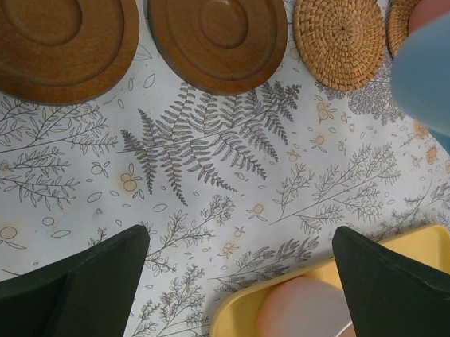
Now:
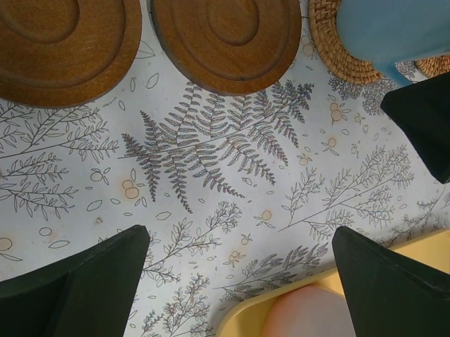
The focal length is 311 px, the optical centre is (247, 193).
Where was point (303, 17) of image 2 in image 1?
[289, 24]
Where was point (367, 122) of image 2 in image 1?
[353, 121]
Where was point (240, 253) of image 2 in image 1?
[234, 245]
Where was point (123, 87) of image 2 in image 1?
[122, 87]
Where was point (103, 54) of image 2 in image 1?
[104, 55]
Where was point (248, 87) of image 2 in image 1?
[239, 86]
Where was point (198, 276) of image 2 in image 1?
[193, 267]
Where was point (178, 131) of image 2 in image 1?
[173, 128]
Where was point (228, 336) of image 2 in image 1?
[223, 326]
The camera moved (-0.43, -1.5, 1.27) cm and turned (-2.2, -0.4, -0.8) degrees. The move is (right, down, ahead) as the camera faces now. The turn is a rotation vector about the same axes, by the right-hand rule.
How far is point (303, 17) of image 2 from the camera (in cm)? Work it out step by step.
In image 1: (289, 24)
Lens distortion: small
Corrected for the turn = (289, 24) rotated by (2.2, 0.4, 0.8) degrees = (295, 9)
Shift in x = 295 − 303 = -8 px, too small to triangulate
Estimated depth ≈ 24.3 cm
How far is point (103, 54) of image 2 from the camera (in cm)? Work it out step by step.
In image 1: (104, 55)
Lens distortion: small
Corrected for the turn = (104, 55) rotated by (2.2, 0.4, 0.8) degrees = (106, 39)
Shift in y = 39 − 54 = -15 px
Pixels from centre = 39 − 193 = -154 px
Depth = (focal length × move down − pixels from centre × move ahead) ÷ shift = (311 × (-1.5) − (-154) × 1.27) ÷ (-15) = (-466.5 − (-195.58)) ÷ (-15) = -270.92 ÷ (-15) = 18.1 cm
